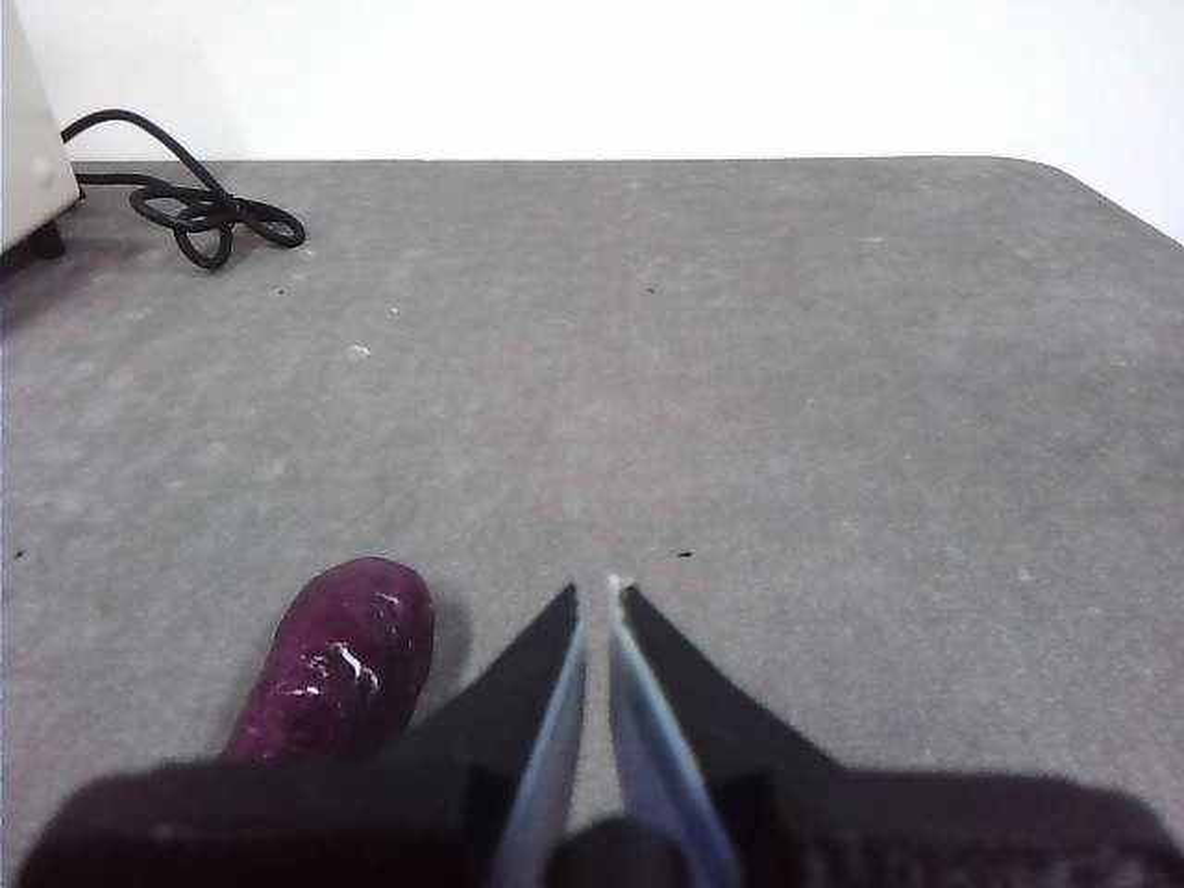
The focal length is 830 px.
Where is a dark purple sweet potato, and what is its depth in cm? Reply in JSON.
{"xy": [337, 655], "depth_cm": 22.1}
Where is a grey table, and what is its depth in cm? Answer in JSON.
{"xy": [777, 354], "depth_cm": 45.0}
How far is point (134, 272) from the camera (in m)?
0.536
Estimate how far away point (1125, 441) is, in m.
0.381
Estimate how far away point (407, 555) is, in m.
0.317
